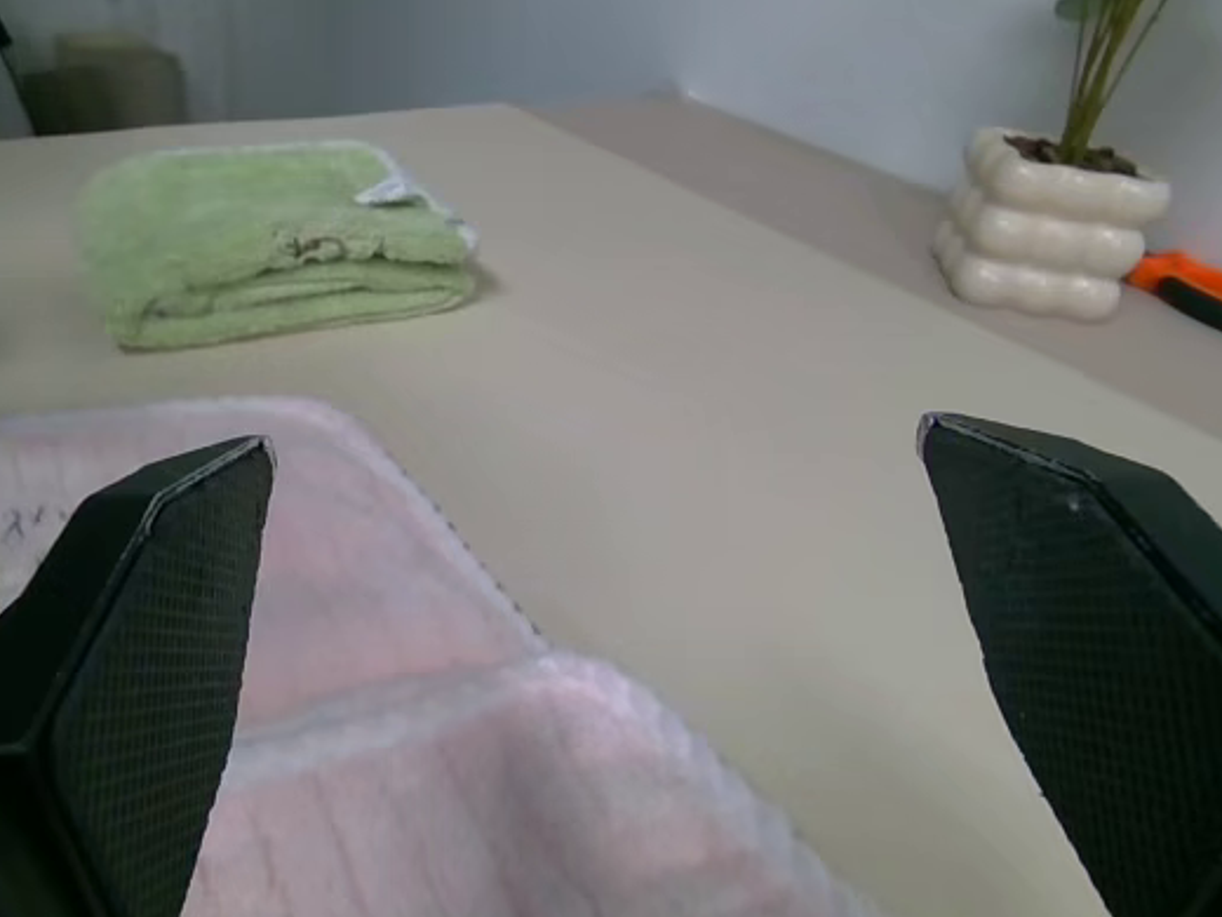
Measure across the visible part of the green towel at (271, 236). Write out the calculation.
Actual span: about 15.8 cm
Opposite edges: (86, 262), (447, 212)
Span in the image = sqrt((447 - 86)^2 + (262 - 212)^2) = 364 px
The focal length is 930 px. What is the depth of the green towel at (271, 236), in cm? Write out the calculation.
Distance = focal length * actual span / span in the image = 930 * 15.8 / 364 = 40.4 cm
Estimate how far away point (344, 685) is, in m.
0.235
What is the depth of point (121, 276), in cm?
36.9
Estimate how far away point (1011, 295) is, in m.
0.506
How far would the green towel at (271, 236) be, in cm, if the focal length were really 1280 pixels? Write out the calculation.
Distance = focal length * actual span / span in the image = 1280 * 15.8 / 364 = 55.6 cm
